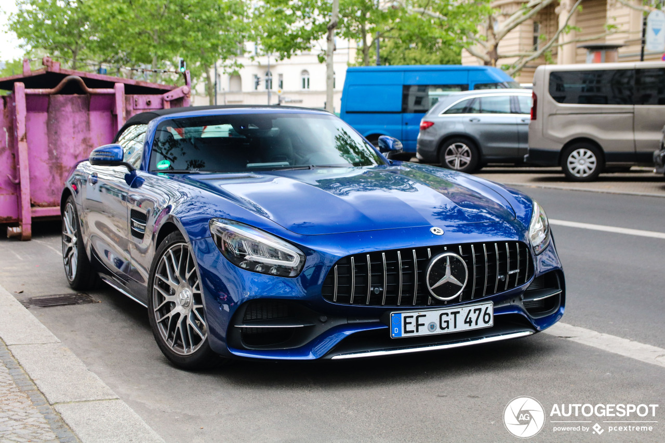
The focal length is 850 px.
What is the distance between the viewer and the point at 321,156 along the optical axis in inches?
215

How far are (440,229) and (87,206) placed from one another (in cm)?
305

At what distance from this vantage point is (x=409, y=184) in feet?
15.5

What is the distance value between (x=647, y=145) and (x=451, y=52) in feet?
151

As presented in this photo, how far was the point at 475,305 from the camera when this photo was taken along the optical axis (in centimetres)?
406

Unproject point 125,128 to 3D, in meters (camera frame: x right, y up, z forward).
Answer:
(-1.58, 0.71, 6.45)

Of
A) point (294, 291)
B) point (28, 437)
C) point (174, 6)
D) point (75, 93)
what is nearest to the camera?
point (28, 437)

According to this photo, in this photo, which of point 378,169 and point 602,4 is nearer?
point 378,169

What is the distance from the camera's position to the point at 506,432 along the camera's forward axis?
3.37m

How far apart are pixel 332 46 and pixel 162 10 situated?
60.2 ft

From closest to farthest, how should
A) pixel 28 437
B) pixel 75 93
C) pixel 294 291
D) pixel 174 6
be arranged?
pixel 28 437 → pixel 294 291 → pixel 75 93 → pixel 174 6

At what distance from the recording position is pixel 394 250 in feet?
12.9

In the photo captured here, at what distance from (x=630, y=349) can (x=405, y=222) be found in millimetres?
1509

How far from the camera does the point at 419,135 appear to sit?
18.3 m

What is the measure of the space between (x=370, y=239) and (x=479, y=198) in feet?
3.07

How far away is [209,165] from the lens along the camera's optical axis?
518cm

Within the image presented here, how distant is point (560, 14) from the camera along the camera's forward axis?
4669cm

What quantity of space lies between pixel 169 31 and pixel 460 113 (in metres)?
32.4

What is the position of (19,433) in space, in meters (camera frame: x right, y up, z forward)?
(-1.21, -0.82, 3.28)

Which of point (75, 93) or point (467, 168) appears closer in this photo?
point (75, 93)

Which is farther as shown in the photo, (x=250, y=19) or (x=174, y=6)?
(x=250, y=19)

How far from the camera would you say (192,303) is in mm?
4191

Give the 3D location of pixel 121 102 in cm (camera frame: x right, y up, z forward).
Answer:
(-253, 144, 1020)
